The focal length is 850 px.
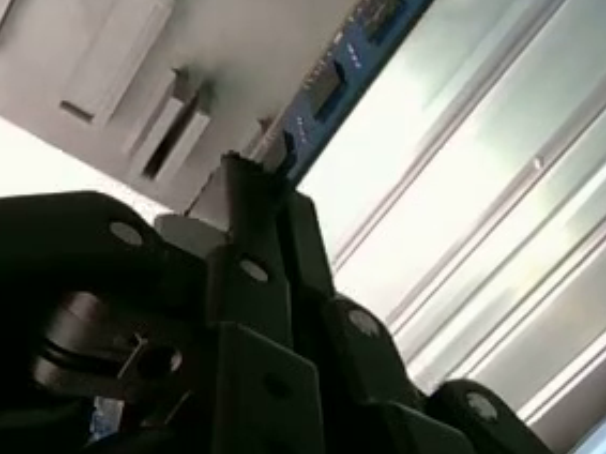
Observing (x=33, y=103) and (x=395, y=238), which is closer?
(x=33, y=103)

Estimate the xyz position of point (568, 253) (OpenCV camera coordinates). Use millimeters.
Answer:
(104, 11, 353)

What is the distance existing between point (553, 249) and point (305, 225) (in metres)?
0.218

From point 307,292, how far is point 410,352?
0.242 metres

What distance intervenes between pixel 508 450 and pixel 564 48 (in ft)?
0.731

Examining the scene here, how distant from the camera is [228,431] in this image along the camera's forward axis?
84 millimetres

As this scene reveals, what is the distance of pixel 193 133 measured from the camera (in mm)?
287

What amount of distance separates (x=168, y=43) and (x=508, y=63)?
0.120 m

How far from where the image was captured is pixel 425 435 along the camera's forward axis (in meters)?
0.102

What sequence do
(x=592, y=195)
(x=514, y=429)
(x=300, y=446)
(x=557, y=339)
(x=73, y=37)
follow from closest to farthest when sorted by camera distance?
1. (x=300, y=446)
2. (x=514, y=429)
3. (x=73, y=37)
4. (x=592, y=195)
5. (x=557, y=339)

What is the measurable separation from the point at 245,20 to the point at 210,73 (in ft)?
0.073

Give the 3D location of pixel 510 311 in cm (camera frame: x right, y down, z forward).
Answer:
(8.5, 3.6, 36.4)

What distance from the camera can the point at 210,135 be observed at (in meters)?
0.313

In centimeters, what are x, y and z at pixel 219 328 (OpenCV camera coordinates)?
(-1.0, 1.2, 10.2)

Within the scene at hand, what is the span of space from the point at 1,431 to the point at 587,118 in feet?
0.901

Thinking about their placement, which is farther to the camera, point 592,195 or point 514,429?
point 592,195

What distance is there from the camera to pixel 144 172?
29.5 centimetres

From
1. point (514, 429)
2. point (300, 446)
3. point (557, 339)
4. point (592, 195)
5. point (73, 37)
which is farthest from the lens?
point (557, 339)

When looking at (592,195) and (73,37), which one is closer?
(73,37)

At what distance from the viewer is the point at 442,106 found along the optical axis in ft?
1.047

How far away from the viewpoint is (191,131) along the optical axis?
28.6cm

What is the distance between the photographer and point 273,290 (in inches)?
4.96

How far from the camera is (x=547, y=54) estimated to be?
31.3 cm
